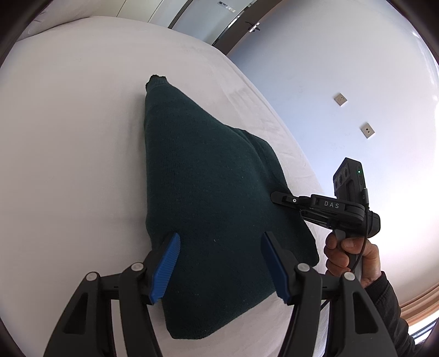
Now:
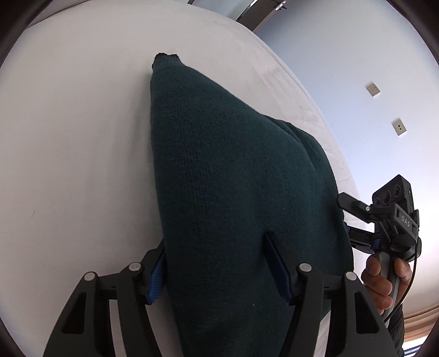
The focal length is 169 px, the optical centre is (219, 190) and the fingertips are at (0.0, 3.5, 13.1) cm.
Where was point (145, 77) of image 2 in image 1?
[139, 97]
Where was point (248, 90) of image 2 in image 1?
[215, 108]
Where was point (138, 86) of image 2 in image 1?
[132, 105]
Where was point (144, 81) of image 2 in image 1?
[136, 100]
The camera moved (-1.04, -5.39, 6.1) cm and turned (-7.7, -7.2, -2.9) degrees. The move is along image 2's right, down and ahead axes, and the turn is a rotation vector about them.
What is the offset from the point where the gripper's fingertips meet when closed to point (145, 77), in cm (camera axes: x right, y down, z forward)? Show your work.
Same point in image 1: (139, 97)
Lens distortion: too large to triangulate
Depth by eye ≈ 16.8 cm
Right of the camera ≈ -9.6 cm
Down from the camera ≈ -14.7 cm
Offset = (right, down, depth) − fingertips = (-9.6, -14.7, 16.8) − (0.0, 3.5, 13.1) = (-9.6, -18.2, 3.7) cm
Between the fingers? no
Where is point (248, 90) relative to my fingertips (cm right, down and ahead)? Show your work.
Same point in image 1: (215, 108)
Lens distortion: too large to triangulate
Depth by eye ≈ 27.1 cm
Right of the camera ≈ 5.4 cm
Down from the camera ≈ -18.4 cm
Offset = (right, down, depth) − fingertips = (5.4, -18.4, 27.1) − (0.0, 3.5, 13.1) = (5.4, -21.9, 14.0) cm
Between the fingers? no
